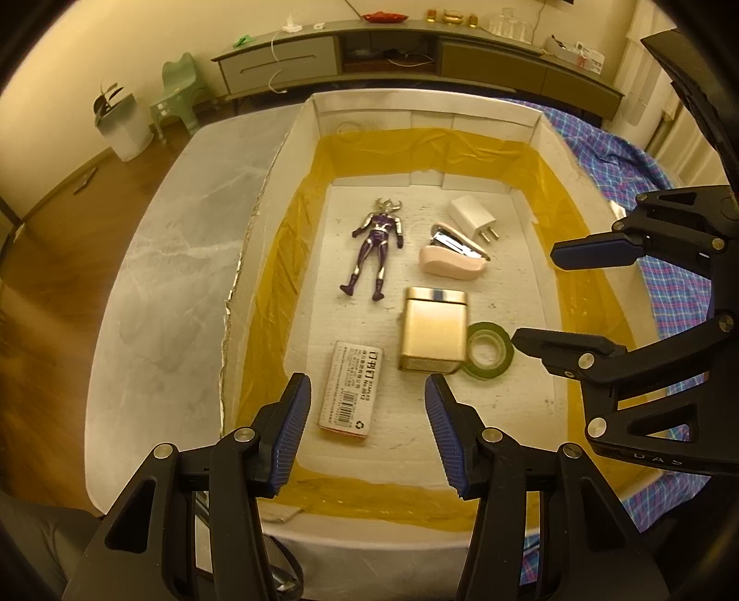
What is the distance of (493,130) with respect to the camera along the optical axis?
0.219 metres

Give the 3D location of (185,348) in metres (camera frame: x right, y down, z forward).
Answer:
(-0.179, 0.041, 0.242)

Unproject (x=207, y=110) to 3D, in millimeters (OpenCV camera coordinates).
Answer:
(-1080, -1337, 1380)

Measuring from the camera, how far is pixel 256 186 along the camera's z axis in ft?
1.082

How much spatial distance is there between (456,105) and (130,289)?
427mm

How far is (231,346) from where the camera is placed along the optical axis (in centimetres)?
11.6

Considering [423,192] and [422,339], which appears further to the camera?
[423,192]

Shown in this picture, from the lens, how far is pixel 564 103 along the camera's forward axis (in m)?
1.020

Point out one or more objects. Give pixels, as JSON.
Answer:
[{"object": "long low sideboard", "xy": [416, 51]}, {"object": "white bin", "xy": [123, 130]}]

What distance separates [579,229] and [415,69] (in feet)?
4.677

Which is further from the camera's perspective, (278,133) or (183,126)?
(183,126)

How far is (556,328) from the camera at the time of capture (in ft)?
0.709

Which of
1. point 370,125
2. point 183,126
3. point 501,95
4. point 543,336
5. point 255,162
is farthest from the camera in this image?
point 183,126

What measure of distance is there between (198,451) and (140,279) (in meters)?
0.332

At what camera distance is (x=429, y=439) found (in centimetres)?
19.7

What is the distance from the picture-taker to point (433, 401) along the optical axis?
0.345 ft

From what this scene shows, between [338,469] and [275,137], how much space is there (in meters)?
0.450

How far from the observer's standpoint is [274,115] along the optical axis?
0.417 metres
